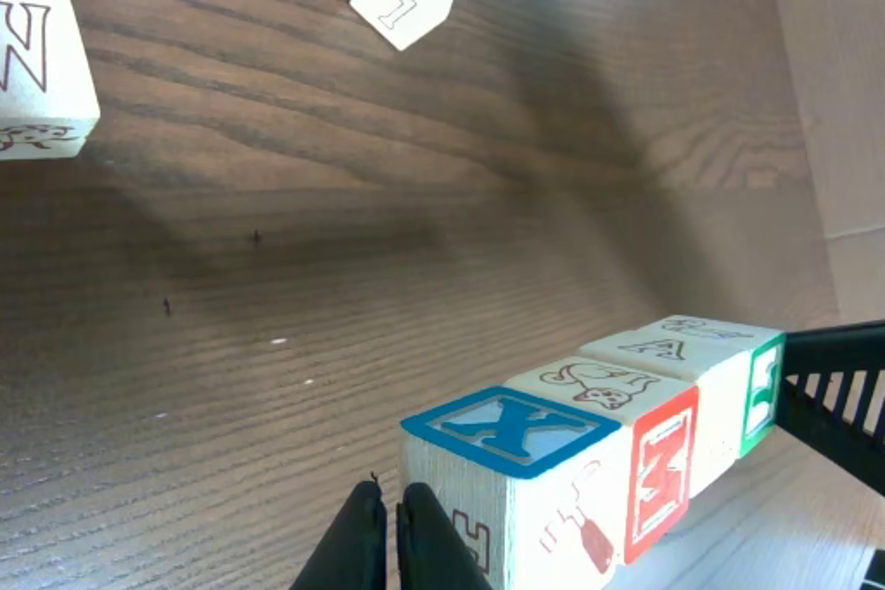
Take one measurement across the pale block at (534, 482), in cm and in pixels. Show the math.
Physical span ≈ 4.1 cm
Edge pixels: (462, 397), (613, 574)
Span in pixels = √((613 - 462)² + (574 - 397)²) = 233 px
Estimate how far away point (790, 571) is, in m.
0.485
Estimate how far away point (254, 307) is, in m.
0.184
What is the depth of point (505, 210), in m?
0.280
